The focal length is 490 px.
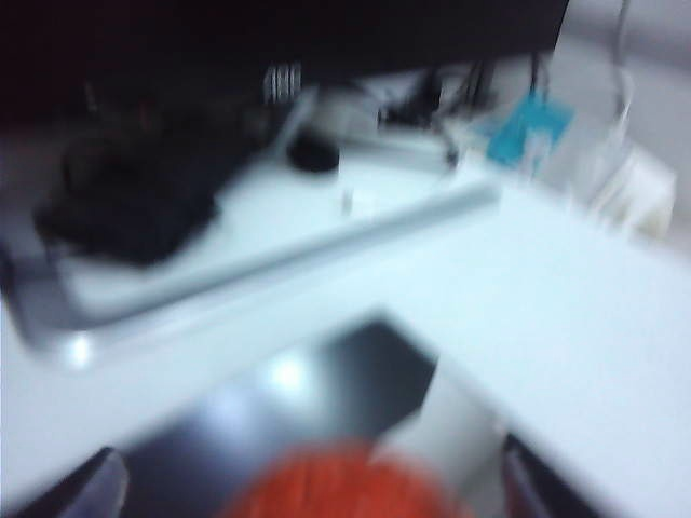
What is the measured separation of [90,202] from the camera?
256mm

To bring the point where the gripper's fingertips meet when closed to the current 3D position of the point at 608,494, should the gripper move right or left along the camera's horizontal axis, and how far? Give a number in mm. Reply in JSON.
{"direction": "right", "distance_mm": 109}

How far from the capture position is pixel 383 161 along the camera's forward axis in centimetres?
41.9

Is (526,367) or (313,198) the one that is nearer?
(526,367)

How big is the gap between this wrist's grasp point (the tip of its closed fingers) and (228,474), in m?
0.097

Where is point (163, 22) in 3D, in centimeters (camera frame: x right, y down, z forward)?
(-8.2, -10.2, 21.1)

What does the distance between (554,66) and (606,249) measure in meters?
0.335

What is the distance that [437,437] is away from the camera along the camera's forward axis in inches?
7.92

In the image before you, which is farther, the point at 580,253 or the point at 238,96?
the point at 580,253

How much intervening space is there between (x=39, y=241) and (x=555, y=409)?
0.877 ft

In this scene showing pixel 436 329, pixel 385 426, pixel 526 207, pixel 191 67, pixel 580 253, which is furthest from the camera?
pixel 526 207

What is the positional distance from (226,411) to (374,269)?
0.127 metres

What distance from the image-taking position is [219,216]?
0.316 meters

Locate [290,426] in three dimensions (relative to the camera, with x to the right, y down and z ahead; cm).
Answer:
(-2.5, 6.7, 19.6)

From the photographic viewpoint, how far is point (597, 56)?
552 millimetres

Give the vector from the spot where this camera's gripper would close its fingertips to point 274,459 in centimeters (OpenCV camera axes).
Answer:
(-2.1, 3.6, 8.9)

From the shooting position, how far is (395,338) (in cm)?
24.6

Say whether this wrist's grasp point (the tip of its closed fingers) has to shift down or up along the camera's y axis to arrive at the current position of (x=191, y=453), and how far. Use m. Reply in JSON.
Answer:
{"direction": "down", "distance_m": 0.034}

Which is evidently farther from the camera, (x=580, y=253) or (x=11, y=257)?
(x=580, y=253)

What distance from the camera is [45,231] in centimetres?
25.5

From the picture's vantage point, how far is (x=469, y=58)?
35.1 cm

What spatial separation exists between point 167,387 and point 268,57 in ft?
0.548

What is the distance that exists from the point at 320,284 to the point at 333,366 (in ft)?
0.204

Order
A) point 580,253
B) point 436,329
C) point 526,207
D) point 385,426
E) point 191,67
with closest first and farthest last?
point 385,426
point 191,67
point 436,329
point 580,253
point 526,207

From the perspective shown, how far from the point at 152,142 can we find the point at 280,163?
3.95 inches

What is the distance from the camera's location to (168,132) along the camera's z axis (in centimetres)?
32.2

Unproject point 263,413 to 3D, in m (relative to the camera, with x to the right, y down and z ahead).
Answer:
(-0.037, 0.062, 0.199)
